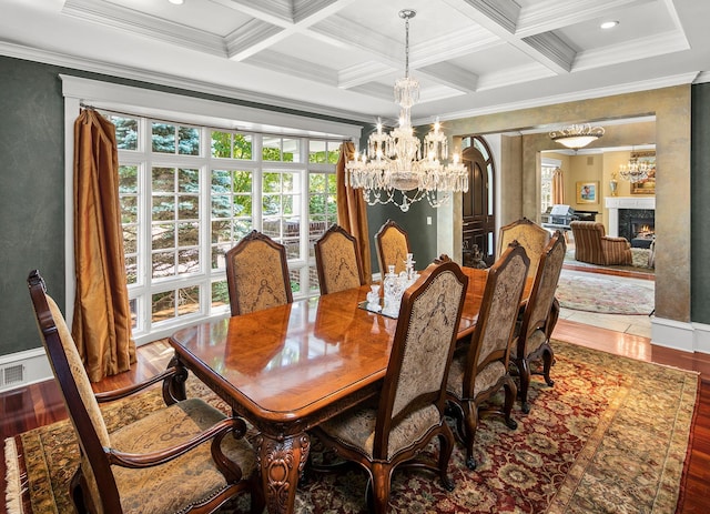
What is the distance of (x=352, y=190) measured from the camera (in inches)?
207

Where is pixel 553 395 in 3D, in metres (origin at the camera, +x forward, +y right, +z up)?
(2.93, 1.41, -0.99)

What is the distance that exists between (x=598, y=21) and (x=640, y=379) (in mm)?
2650

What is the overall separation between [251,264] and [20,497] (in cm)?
164

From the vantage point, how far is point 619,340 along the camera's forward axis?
409 centimetres

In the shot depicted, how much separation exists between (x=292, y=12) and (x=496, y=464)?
2.82 m

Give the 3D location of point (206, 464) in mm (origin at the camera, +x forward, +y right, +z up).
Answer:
(1507, -541, -758)

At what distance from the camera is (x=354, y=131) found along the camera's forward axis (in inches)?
213

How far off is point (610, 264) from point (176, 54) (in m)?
8.63

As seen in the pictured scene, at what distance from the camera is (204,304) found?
4492 millimetres

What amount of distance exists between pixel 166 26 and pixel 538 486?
351 cm

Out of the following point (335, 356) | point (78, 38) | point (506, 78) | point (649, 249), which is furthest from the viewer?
point (649, 249)

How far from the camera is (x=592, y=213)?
12.4 m

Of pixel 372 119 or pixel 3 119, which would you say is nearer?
pixel 3 119

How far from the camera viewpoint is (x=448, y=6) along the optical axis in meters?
2.43

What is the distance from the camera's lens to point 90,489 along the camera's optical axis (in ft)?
4.37

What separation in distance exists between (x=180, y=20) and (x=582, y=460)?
3.62 m

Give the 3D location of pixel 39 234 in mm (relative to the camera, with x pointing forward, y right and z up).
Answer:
(3150, -2411, 169)

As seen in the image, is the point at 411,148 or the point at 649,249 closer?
the point at 411,148

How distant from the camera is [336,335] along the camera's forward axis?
2139 mm

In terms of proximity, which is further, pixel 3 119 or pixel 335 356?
pixel 3 119

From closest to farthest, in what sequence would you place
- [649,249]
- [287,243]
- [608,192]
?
1. [287,243]
2. [649,249]
3. [608,192]

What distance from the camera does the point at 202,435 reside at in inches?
54.0
